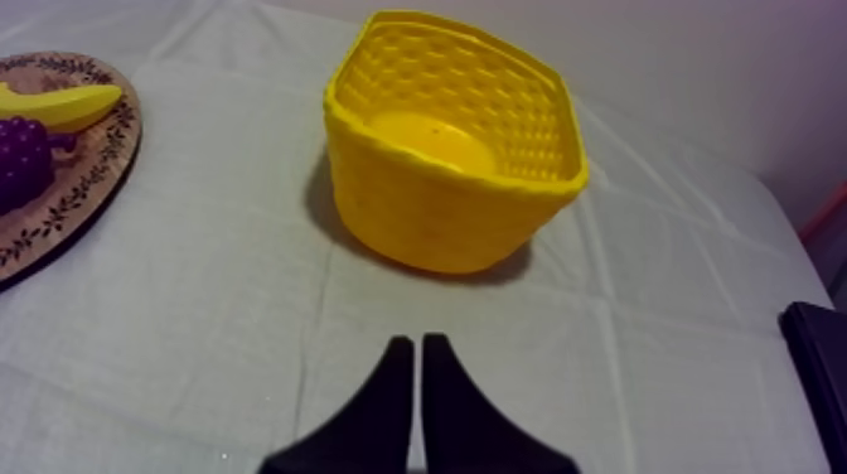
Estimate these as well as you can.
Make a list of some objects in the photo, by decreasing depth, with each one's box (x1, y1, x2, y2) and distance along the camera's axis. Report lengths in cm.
1. yellow basket: [324, 11, 589, 274], 45.4 cm
2. yellow toy banana: [0, 82, 121, 134], 29.3 cm
3. round wooden plate: [0, 52, 141, 290], 28.6 cm

